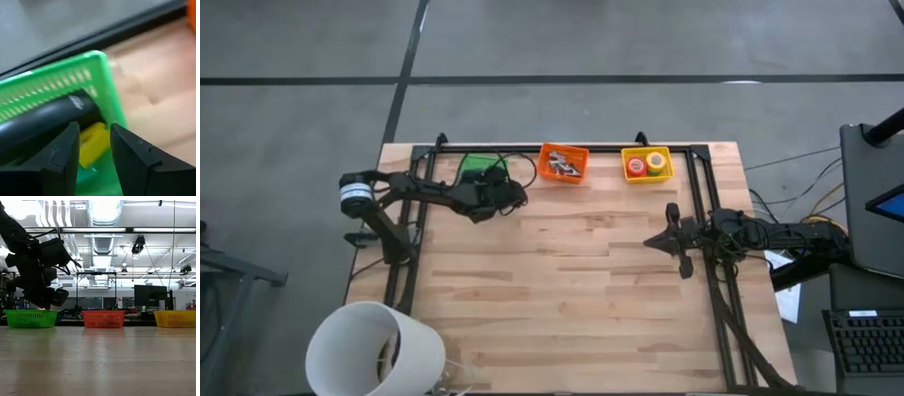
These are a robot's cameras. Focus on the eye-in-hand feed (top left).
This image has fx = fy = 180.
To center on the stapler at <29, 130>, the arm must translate left.
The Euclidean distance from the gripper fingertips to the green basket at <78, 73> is 7 centimeters.
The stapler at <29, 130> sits 13 centimeters from the camera.
